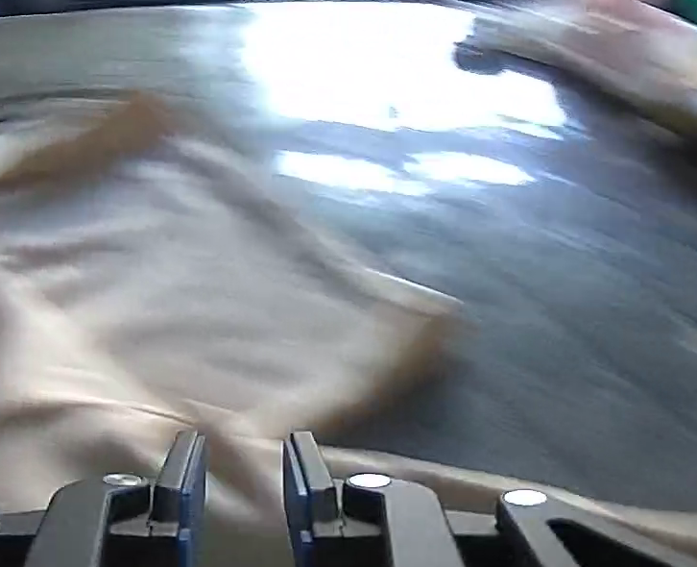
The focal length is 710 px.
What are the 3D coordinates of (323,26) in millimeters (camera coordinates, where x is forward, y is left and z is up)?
(584, 18, 219)

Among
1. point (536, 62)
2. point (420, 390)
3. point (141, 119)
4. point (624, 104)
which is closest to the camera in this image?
point (420, 390)

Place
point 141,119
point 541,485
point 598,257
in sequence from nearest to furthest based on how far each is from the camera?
point 541,485 < point 598,257 < point 141,119

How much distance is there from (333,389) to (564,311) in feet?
0.38

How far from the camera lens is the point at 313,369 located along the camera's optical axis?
27.6cm

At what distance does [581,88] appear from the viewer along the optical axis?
0.49m

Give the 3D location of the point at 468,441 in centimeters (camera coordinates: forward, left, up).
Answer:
(25.9, -4.5, -5.8)

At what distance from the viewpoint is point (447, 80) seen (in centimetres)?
49.9

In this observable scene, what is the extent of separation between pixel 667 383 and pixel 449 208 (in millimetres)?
149

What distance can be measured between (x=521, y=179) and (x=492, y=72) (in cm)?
14.9

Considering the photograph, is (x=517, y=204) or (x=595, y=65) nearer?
(x=517, y=204)

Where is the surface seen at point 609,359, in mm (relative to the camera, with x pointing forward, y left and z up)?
(291, -112, -32)

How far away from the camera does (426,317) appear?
0.29 meters

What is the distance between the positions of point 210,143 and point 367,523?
360mm

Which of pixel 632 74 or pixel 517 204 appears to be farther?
pixel 632 74

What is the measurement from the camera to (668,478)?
244mm

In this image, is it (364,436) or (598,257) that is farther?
(598,257)

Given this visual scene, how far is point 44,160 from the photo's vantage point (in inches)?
15.55

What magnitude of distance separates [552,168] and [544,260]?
3.57 inches

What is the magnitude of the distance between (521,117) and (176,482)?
0.41 meters

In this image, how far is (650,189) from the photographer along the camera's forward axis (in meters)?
0.39

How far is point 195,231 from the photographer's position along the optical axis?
35.3 centimetres

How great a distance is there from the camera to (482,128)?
0.44m
